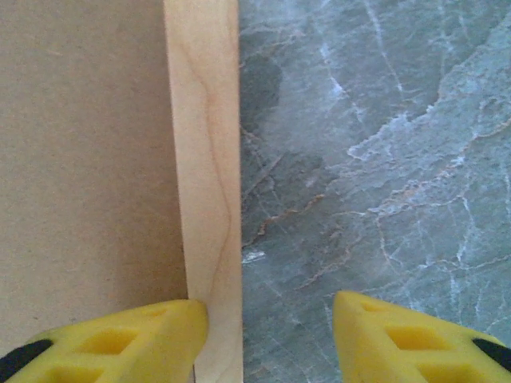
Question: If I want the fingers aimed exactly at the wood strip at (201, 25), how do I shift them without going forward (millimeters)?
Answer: 13 millimeters left / 75 millimeters up

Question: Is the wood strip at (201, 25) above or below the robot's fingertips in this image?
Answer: above

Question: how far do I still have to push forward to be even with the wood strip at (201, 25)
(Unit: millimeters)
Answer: 7 millimeters

